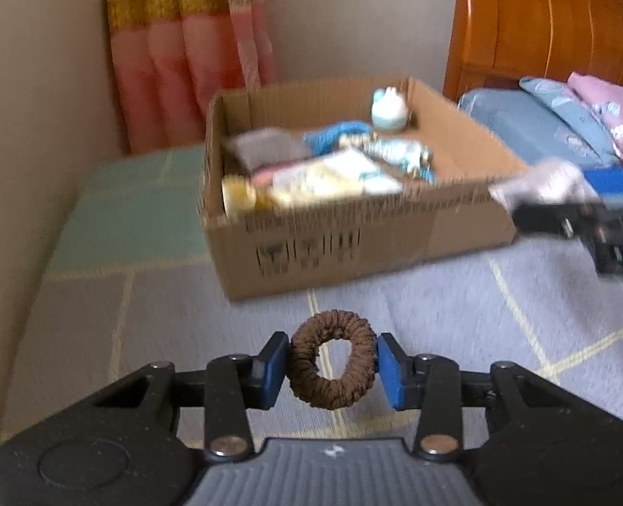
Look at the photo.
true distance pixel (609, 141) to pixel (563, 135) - 14.1 cm
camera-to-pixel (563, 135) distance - 75.1 cm
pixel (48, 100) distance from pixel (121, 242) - 23.3 cm
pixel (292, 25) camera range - 90.0 cm
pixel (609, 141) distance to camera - 67.5 cm
